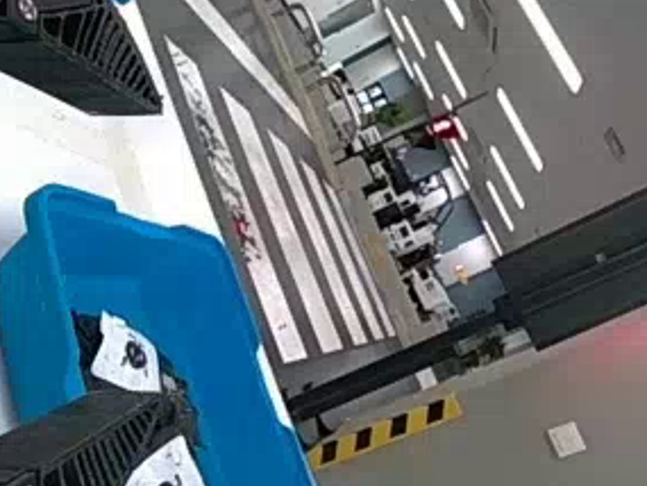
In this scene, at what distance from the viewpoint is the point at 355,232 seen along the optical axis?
7.138m

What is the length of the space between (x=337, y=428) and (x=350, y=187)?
16.630 ft

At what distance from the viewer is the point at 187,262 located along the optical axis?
0.492m

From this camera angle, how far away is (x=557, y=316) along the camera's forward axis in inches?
62.95

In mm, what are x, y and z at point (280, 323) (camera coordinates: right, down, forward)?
(-253, 477, 2918)

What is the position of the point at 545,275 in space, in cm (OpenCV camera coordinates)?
(73.9, 11.0, 160.7)

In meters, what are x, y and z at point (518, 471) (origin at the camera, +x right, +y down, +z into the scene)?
(0.875, 1.024, 2.153)

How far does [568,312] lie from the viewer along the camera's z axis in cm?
159.2

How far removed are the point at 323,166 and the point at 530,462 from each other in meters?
5.419

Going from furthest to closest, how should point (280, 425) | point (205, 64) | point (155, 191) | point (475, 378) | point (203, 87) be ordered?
point (205, 64) → point (203, 87) → point (475, 378) → point (155, 191) → point (280, 425)

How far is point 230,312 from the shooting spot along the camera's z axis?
0.494 metres

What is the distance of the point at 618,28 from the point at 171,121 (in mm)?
3606

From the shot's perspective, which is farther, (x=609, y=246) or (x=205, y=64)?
(x=205, y=64)

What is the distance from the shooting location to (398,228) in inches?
327.56

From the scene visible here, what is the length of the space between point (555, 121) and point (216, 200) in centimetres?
399.1

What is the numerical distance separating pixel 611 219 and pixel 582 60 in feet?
9.809

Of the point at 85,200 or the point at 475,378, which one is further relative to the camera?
the point at 475,378

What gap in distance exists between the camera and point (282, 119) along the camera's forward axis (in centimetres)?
583.8

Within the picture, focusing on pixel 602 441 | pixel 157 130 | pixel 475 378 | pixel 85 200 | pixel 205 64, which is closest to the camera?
pixel 85 200

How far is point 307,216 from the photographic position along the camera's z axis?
15.570 feet

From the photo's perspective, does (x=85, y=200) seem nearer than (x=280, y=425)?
Yes

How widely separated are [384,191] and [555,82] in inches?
150.47

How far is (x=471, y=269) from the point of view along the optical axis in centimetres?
826.6
